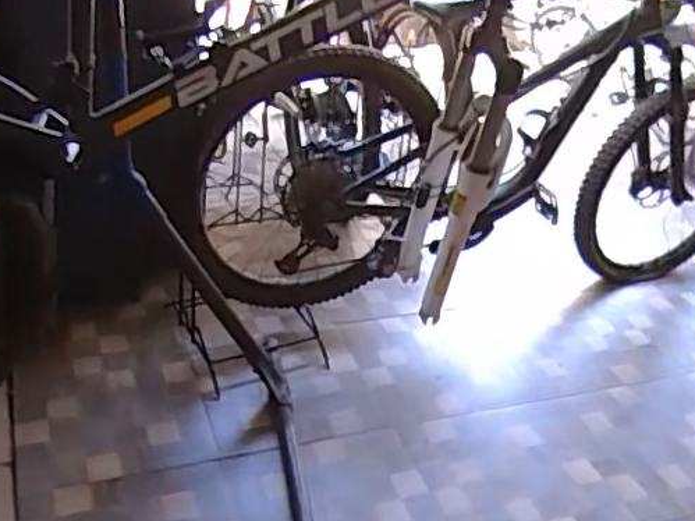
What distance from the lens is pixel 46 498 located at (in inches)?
59.45

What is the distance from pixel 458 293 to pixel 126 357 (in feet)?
3.051

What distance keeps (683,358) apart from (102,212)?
158.8cm

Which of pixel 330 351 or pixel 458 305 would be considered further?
pixel 458 305

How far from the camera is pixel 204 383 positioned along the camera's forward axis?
1.834 m

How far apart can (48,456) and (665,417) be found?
1.434 metres

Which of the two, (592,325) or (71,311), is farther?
(592,325)

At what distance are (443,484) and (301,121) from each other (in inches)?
54.70

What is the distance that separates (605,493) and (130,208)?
1218 millimetres

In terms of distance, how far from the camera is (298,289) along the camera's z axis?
200.8cm

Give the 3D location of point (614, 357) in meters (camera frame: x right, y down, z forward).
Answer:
(0.711, 0.257, 2.114)

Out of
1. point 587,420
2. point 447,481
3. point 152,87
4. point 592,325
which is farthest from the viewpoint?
point 592,325

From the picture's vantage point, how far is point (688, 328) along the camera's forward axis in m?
2.335

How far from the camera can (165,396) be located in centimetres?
178.0

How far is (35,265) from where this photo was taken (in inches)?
71.28

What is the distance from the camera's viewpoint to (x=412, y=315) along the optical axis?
7.177ft

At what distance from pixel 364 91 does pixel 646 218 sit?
3.444 ft

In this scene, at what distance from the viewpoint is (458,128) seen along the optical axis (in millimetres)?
1224

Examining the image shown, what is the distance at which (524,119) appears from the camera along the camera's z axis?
2029mm

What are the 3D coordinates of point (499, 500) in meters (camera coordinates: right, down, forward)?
(0.314, 0.497, 1.646)

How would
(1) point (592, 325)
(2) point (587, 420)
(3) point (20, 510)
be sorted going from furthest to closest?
(1) point (592, 325) → (2) point (587, 420) → (3) point (20, 510)

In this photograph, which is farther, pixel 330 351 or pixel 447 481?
pixel 330 351

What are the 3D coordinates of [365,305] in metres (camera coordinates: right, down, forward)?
(0.049, 0.125, 2.194)
